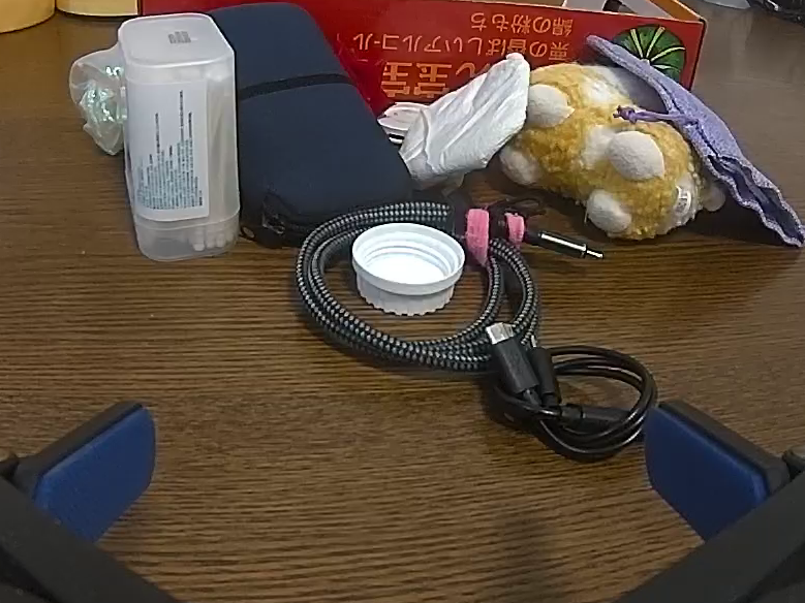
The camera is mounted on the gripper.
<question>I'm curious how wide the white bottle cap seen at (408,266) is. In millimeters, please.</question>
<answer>39 millimeters.</answer>
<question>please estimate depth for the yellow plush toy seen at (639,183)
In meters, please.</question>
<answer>0.314 meters.</answer>
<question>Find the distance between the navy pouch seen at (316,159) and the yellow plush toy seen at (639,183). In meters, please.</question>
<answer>0.135 meters.</answer>
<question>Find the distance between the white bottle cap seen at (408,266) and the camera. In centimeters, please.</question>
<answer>27.9 centimeters.</answer>
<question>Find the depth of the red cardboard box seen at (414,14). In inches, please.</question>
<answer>16.1 inches.</answer>
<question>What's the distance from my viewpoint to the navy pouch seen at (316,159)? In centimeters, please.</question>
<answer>31.8 centimeters.</answer>
